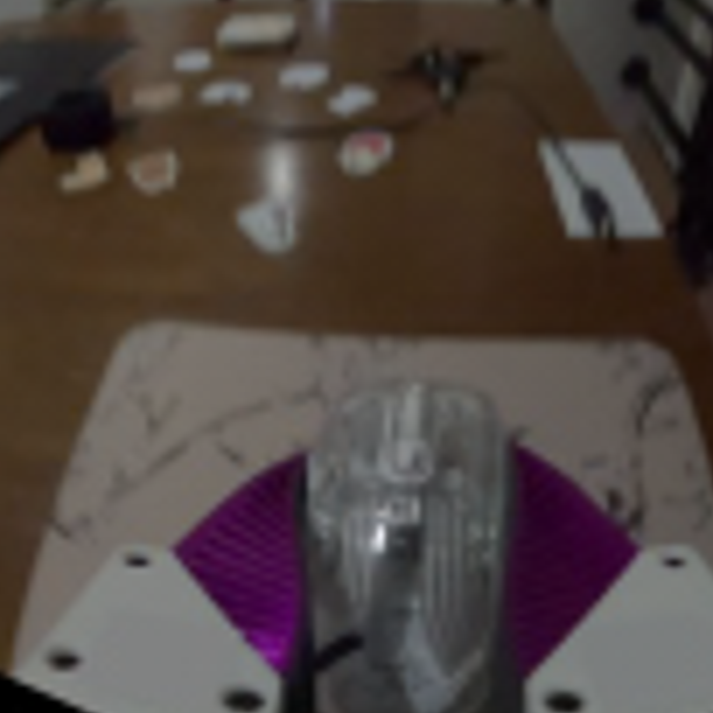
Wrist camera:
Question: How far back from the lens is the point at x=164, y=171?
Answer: 379 mm

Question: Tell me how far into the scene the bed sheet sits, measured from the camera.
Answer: bed sheet not visible

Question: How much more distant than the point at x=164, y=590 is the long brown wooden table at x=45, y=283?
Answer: 201 mm

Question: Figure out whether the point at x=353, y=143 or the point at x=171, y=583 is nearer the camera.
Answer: the point at x=171, y=583

